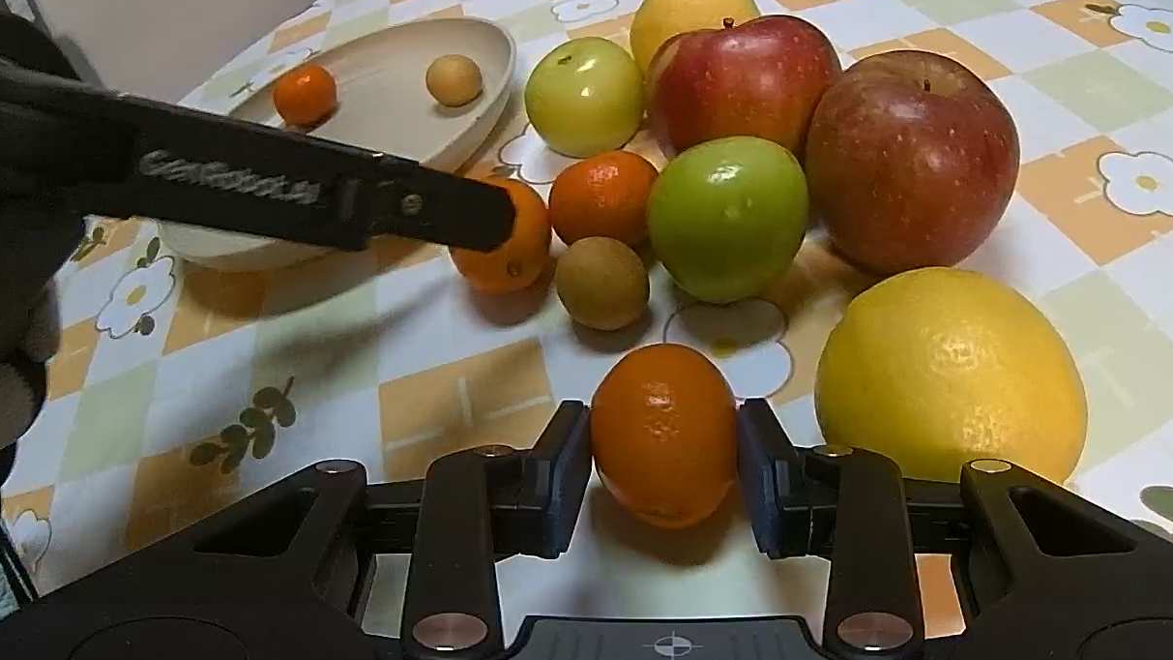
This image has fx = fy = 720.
To pass between the big red apple at (909, 148) and the green apple at (732, 200) without going around either, which side of the big red apple at (909, 148) should the fingers skim past, right or left? Answer: Left.
To find the small orange at (661, 414) in the image after spotting the big red apple at (909, 148), should I look right or left? Answer: Left.
Pulling the big yellow fruit at (941, 367) to centre it in the picture: is the leading edge its left or right side? Answer: Left.
Which object has less sideways clearance from the picture's left border, the green apple at (732, 200) or the big yellow fruit at (941, 367)? Answer: The green apple.
If the big yellow fruit at (941, 367) and the green apple at (732, 200) were lined up directly in front of the lens without changing how far each is from it, which would stay fully visible, the green apple at (732, 200) or the big yellow fruit at (941, 367)? Answer: The big yellow fruit.
If a depth image from this camera shows near things brighter, would the green apple at (732, 200) appear darker than the big yellow fruit at (941, 367)? Answer: Yes.
